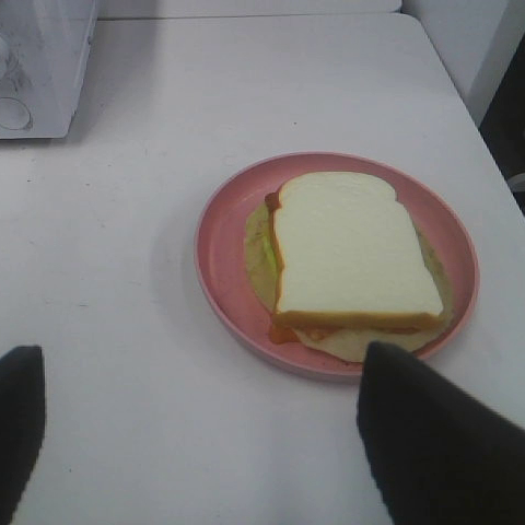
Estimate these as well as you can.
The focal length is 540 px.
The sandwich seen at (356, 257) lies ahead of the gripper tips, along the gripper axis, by 9.3 in.
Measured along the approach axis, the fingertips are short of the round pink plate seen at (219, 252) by 11.4 in.
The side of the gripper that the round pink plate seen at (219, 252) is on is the right.
